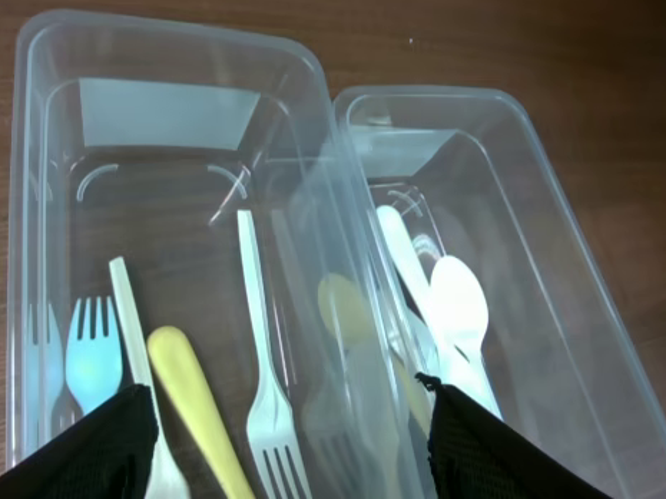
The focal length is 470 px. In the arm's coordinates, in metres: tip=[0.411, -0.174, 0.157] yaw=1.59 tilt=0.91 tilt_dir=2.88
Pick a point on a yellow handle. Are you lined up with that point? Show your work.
Yellow handle: pixel (172, 356)
Going straight down, the gripper lands at: (184, 426)
Error right in the picture ≈ -0.010 m
Error up in the picture ≈ 0.034 m
Picture right, in the arm's axes = (cos(yaw), sin(yaw)) = (cos(1.59), sin(1.59)) = (-0.019, 1.000)
Picture up, in the arm's axes = (-sin(yaw), cos(yaw)) = (-1.000, -0.019)
Move = error right × picture right + error up × picture up = -0.010 × (-0.019, 1.000) + 0.034 × (-1.000, -0.019) = (-0.034, -0.011) m
New position = tip + move = (0.411, -0.174) + (-0.034, -0.011) = (0.377, -0.185) m
Length of the move = √((-0.034)² + (-0.011)²) = 0.036 m
Lined up (within 0.02 m)? 0.036 ≥ 0.02, so no
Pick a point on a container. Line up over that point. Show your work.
Container: pixel (443, 139)
Going straight down, the gripper lands at: (184, 426)
Error right in the picture ≈ 0.139 m
Error up in the picture ≈ 0.173 m
Picture right, in the arm's axes = (cos(yaw), sin(yaw)) = (cos(1.59), sin(1.59)) = (-0.019, 1.000)
Picture up, in the arm's axes = (-sin(yaw), cos(yaw)) = (-1.000, -0.019)
Move = error right × picture right + error up × picture up = 0.139 × (-0.019, 1.000) + 0.173 × (-1.000, -0.019) = (-0.176, 0.136) m
New position = tip + move = (0.411, -0.174) + (-0.176, 0.136) = (0.235, -0.038) m
Length of the move = √((-0.176)² + 0.136²) = 0.222 m
Lined up before the move (within 0.02 m)? 0.222 ≥ 0.02, so no
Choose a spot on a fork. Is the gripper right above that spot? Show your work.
Fork: pixel (92, 346)
Going straight down, the gripper lands at: (184, 426)
Error right in the picture ≈ -0.050 m
Error up in the picture ≈ 0.037 m
Picture right, in the arm's axes = (cos(yaw), sin(yaw)) = (cos(1.59), sin(1.59)) = (-0.019, 1.000)
Picture up, in the arm's axes = (-sin(yaw), cos(yaw)) = (-1.000, -0.019)
Move = error right × picture right + error up × picture up = -0.050 × (-0.019, 1.000) + 0.037 × (-1.000, -0.019) = (-0.036, -0.051) m
New position = tip + move = (0.411, -0.174) + (-0.036, -0.051) = (0.375, -0.225) m
Length of the move = √((-0.036)² + (-0.051)²) = 0.062 m
Lined up (within 0.02 m)? 0.062 ≥ 0.02, so no
